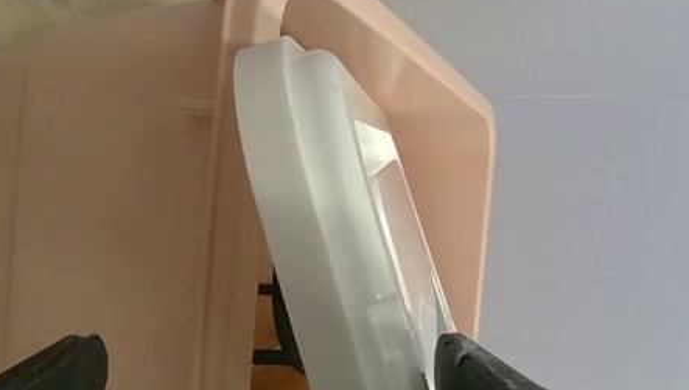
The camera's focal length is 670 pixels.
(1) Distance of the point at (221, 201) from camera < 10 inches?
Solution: yes
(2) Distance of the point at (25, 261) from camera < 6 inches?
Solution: no
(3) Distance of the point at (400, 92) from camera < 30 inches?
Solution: yes
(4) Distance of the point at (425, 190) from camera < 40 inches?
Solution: yes
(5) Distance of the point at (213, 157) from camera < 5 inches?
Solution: no
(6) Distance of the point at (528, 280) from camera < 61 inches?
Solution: yes
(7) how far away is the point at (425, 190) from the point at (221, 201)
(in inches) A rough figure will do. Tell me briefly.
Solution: About 11 inches, straight-line.
